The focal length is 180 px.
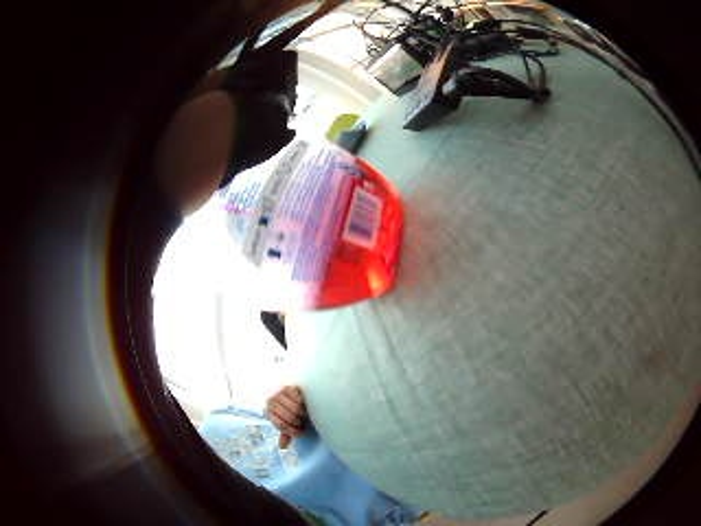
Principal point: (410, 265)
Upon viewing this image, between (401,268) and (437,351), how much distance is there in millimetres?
52

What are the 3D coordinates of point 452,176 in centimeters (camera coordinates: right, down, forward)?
(2.3, -5.0, 9.2)

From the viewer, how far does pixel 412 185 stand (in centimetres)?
12.1

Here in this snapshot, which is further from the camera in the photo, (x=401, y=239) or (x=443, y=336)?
(x=401, y=239)

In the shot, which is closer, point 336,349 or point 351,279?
point 351,279

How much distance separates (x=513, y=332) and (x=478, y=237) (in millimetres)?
40

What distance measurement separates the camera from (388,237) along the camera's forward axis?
9.9cm

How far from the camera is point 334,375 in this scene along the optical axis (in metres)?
0.152

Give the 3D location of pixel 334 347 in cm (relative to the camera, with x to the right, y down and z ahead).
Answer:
(-7.8, 8.4, 16.0)

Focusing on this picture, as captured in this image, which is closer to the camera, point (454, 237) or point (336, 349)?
point (454, 237)

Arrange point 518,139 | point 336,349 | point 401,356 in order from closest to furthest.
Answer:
point 518,139, point 401,356, point 336,349

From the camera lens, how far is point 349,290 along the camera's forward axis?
86 millimetres

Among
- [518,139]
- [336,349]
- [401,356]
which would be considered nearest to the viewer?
[518,139]

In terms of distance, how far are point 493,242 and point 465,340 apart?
0.135ft

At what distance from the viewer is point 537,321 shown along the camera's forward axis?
0.155ft

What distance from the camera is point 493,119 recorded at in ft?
0.246

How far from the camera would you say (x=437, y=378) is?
71 millimetres

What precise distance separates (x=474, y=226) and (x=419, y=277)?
0.125 feet

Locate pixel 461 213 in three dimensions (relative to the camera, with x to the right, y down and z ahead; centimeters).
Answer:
(2.4, -2.5, 8.2)

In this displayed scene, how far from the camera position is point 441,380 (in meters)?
0.069

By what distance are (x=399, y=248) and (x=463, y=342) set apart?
0.067m

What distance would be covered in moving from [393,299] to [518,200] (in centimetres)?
8.5

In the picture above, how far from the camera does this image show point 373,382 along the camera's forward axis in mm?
106
